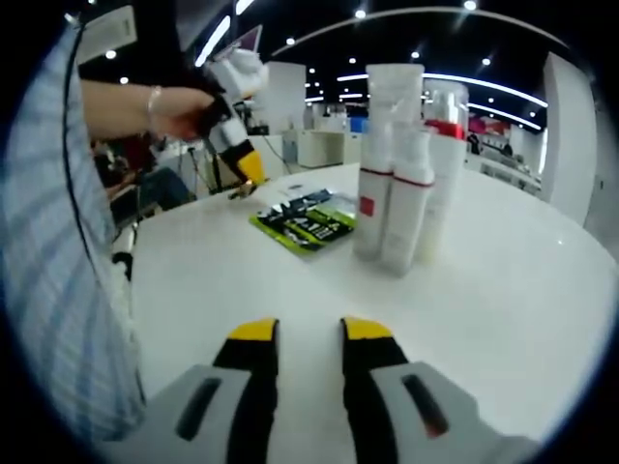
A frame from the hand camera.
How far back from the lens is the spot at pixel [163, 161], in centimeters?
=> 109.1 cm.
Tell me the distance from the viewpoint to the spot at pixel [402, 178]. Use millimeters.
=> 126 mm.
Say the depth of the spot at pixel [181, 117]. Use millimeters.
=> 196 mm.
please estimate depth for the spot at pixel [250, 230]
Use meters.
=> 0.234 m.
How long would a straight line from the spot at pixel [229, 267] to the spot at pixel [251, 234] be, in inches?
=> 2.3 in.
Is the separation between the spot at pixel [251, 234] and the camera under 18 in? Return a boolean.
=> True
